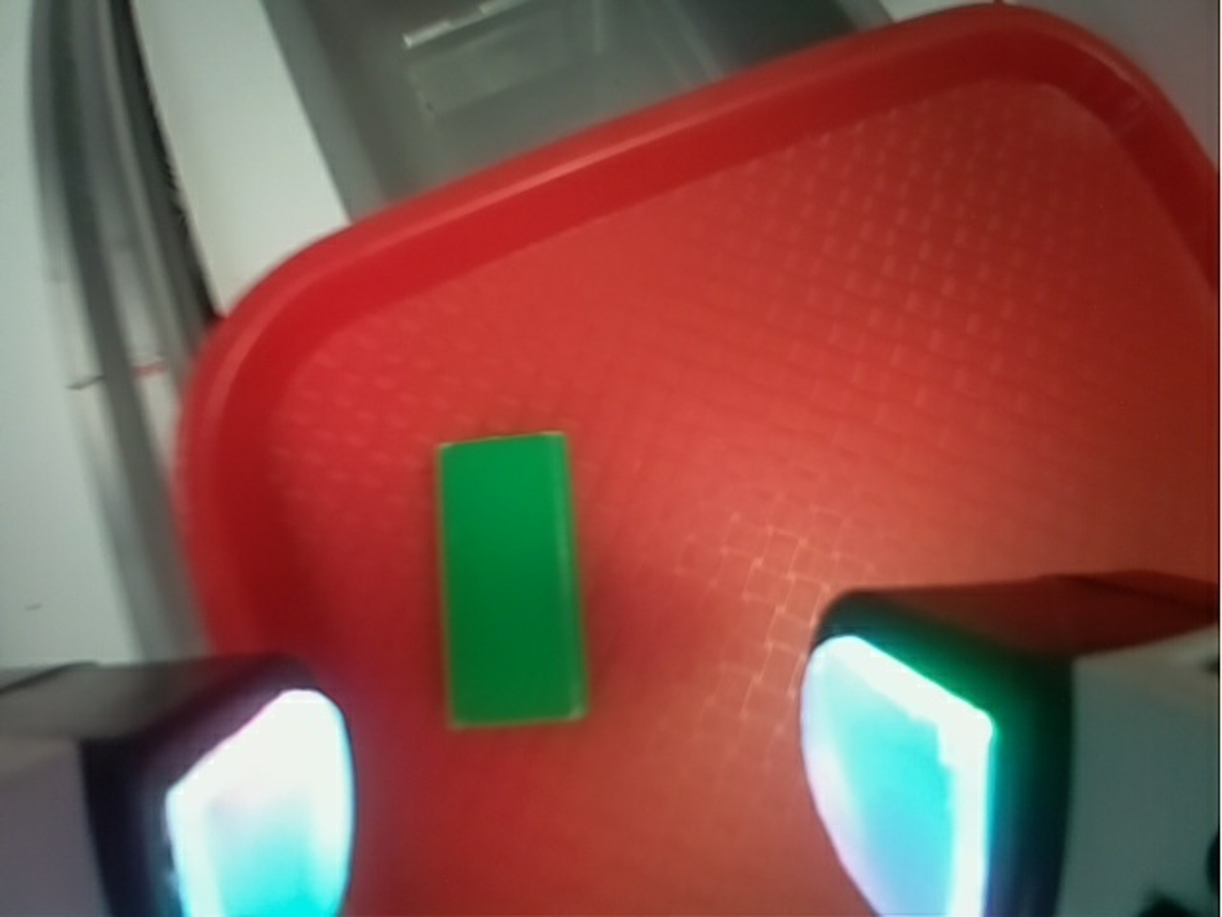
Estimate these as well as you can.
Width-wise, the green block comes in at 2.9 cm.
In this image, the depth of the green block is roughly 13.4 cm.
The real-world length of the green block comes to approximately 6.0 cm.
